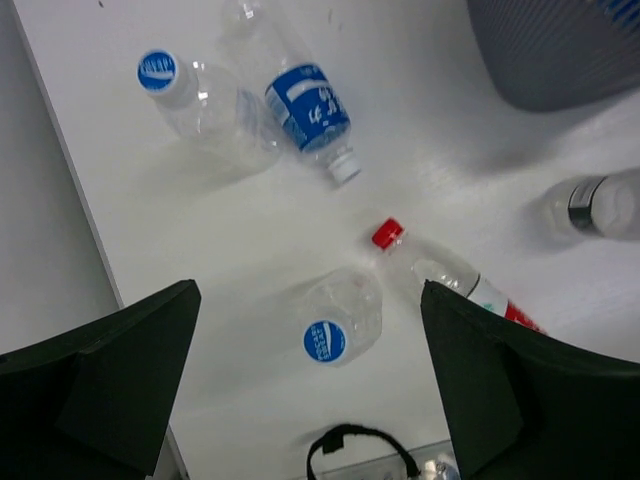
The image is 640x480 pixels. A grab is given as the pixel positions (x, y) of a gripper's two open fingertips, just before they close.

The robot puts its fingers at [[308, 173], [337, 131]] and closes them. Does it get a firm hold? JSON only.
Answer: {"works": false, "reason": "slips"}

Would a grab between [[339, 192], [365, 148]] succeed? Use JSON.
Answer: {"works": true}

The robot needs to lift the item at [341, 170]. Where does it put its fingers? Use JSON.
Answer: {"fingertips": [[325, 181], [366, 151]]}

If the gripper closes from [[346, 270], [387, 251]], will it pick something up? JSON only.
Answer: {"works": false, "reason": "finger_hits_object"}

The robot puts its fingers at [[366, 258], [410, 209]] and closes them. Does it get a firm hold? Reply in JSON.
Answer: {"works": true}

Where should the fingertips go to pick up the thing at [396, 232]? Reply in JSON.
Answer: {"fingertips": [[365, 246], [412, 224]]}

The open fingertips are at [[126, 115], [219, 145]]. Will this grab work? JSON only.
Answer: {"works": false, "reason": "slips"}

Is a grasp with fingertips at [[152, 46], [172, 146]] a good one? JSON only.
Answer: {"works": true}

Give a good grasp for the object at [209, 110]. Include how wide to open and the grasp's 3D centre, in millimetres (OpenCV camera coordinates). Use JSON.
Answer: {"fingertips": [[146, 141], [226, 51]], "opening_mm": 82, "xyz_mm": [-94, -97, 263]}

